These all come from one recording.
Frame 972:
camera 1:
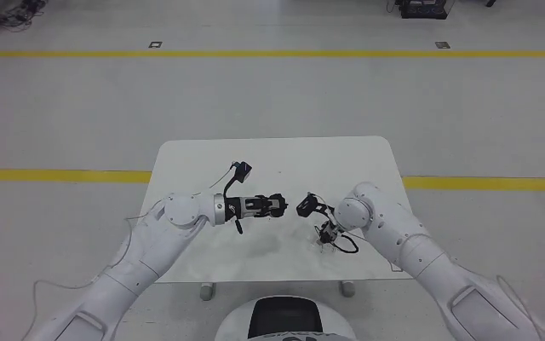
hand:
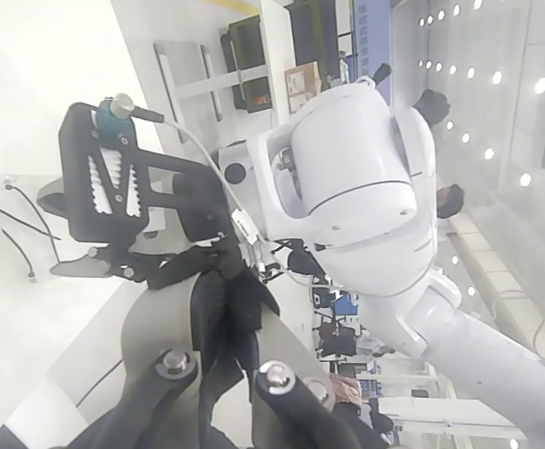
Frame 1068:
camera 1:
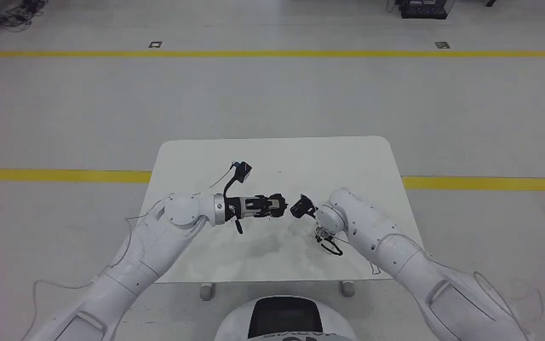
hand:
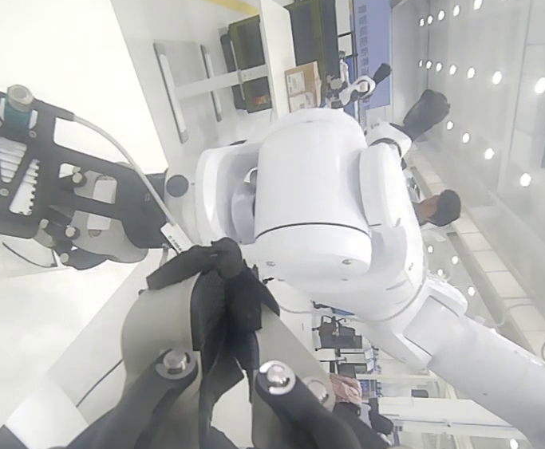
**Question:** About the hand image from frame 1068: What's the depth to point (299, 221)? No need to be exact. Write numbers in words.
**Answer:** Twenty-two centimetres.

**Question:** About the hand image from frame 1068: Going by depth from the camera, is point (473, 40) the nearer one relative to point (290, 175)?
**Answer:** No.

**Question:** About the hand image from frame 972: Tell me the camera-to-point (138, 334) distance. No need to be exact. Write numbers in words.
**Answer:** Ten centimetres.

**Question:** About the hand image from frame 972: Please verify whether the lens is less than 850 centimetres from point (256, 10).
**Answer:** Yes.

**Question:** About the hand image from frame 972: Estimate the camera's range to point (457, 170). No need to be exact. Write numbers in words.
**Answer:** Six hundred seventy centimetres.

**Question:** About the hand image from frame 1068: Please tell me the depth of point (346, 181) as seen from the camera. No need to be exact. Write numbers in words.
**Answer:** Twenty-three centimetres.

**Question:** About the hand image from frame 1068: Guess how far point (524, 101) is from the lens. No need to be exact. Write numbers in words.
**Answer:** Five hundred seventy-six centimetres.

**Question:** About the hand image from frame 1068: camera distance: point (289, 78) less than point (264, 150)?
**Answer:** No.

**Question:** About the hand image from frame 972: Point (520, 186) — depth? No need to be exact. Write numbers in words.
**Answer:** Five hundred seventy-seven centimetres.

